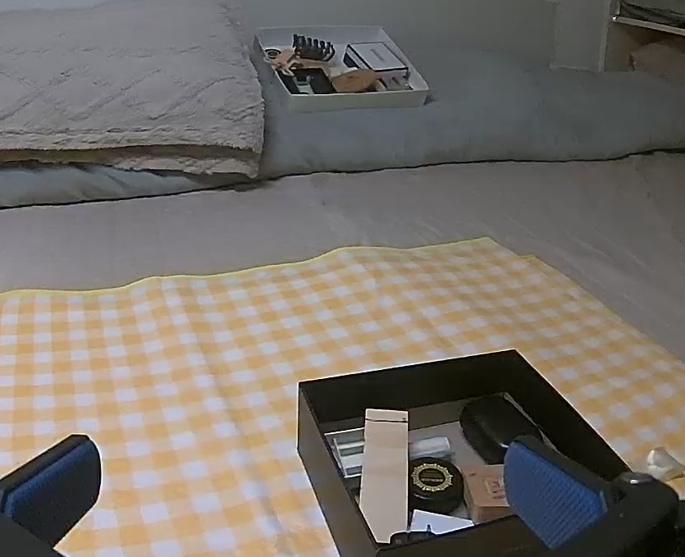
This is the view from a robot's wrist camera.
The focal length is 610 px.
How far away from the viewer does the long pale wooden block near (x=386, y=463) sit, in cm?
I'd say 42 centimetres.
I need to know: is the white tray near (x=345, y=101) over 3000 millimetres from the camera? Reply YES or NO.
NO
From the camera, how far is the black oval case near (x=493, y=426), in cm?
I'd estimate 48 centimetres.
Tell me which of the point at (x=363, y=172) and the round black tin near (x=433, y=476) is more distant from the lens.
The more distant is the point at (x=363, y=172).
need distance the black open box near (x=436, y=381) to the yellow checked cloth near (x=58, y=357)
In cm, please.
About 38 centimetres, straight-line.
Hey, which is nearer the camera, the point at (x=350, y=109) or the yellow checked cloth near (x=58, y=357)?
The yellow checked cloth near (x=58, y=357), it seems.
